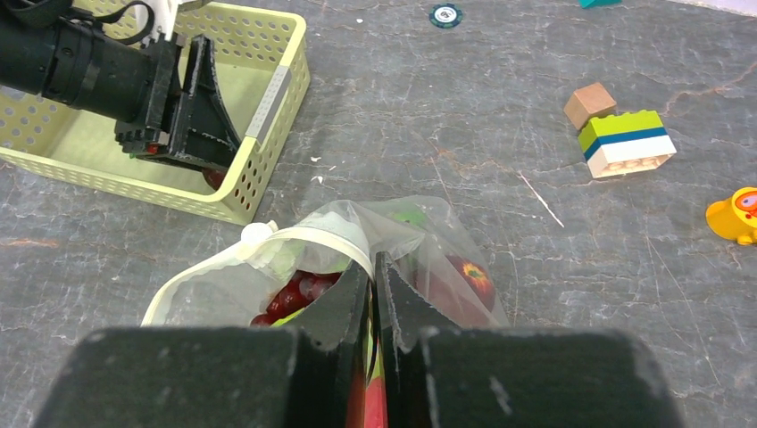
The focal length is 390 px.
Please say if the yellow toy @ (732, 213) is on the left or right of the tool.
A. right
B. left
A. right
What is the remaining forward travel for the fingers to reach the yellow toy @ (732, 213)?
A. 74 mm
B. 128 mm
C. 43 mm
B. 128 mm
